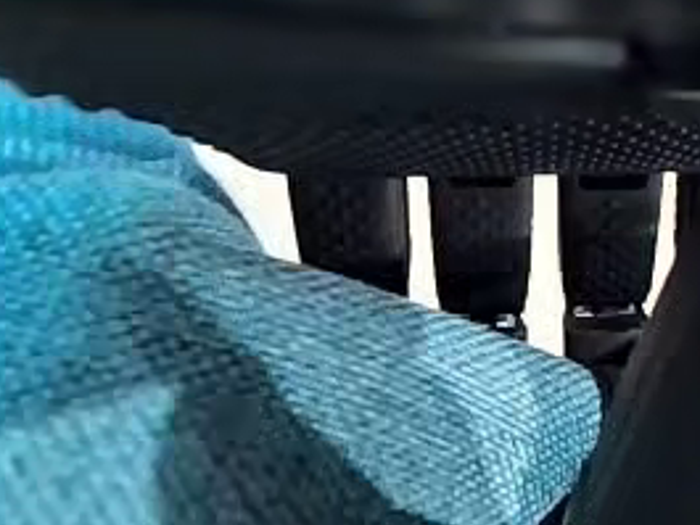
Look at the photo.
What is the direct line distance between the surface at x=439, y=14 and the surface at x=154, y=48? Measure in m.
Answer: 0.024 m
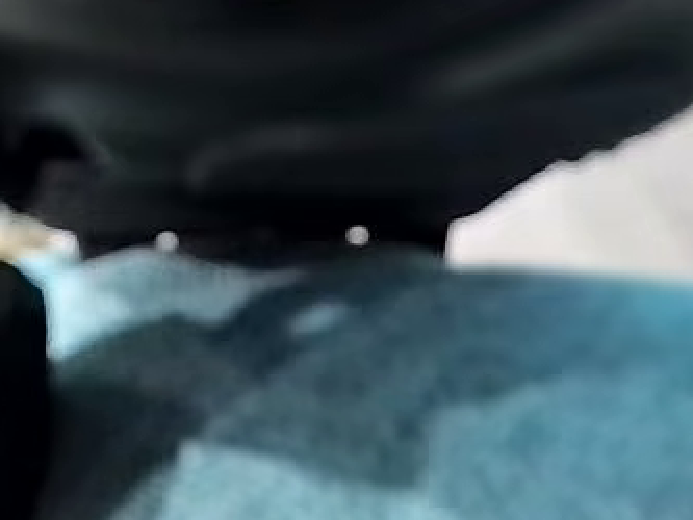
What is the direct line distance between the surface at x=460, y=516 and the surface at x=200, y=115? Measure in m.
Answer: 0.052 m
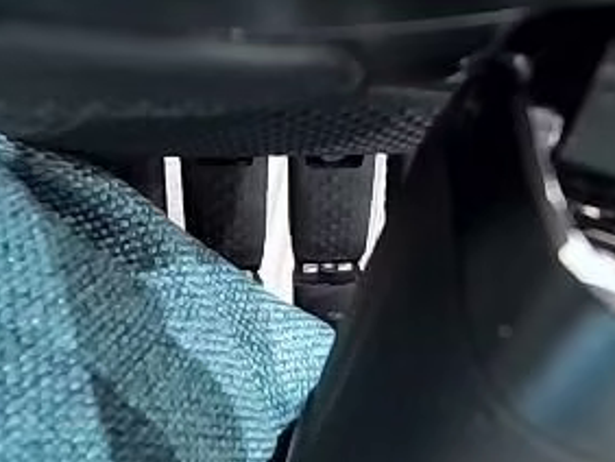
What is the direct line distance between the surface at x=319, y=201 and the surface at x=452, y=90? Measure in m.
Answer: 0.062 m
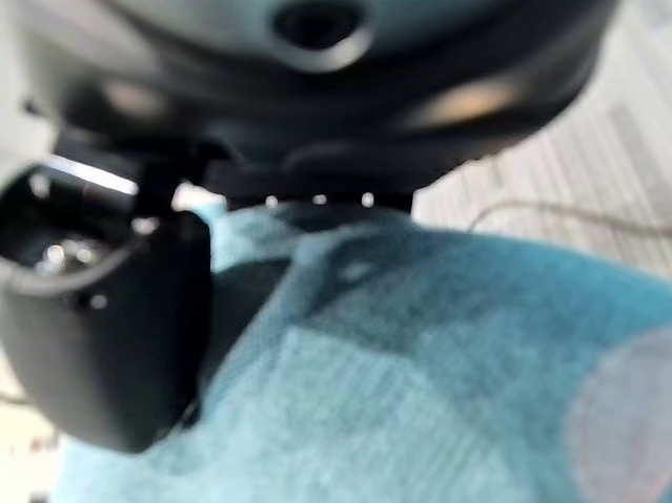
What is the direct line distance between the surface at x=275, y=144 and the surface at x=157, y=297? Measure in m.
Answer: 0.040 m
